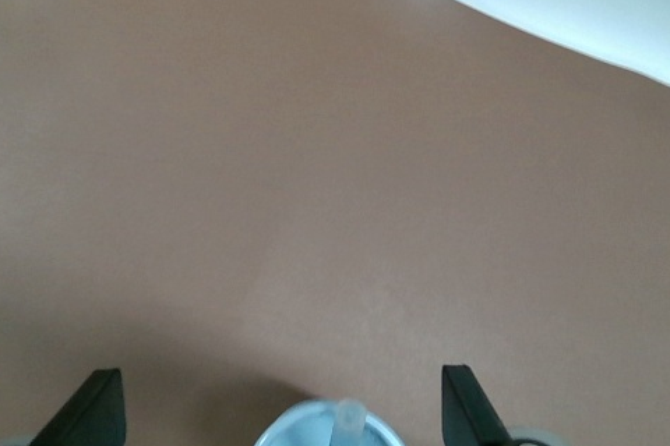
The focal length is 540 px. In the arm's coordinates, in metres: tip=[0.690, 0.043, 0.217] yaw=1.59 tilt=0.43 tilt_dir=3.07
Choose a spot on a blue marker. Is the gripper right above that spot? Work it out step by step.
Blue marker: at (351, 414)
Where the gripper would land: (289, 363)
Gap right in the picture ≈ 0.032 m
Gap up in the picture ≈ -0.024 m
Picture right, in the arm's axes = (cos(yaw), sin(yaw)) = (cos(1.59), sin(1.59)) = (-0.019, 1.000)
Picture up, in the arm's axes = (-sin(yaw), cos(yaw)) = (-1.000, -0.019)
Move = gap right × picture right + gap up × picture up = 0.032 × (-0.019, 1.000) + (-0.024) × (-1.000, -0.019) = (0.023, 0.032) m
Target = tip + move = (0.690, 0.043) + (0.023, 0.032) = (0.713, 0.075) m
Distance to move = √(0.023² + 0.032²) = 0.039 m
Lined up (within 0.02 m)? 0.039 ≥ 0.02, so no
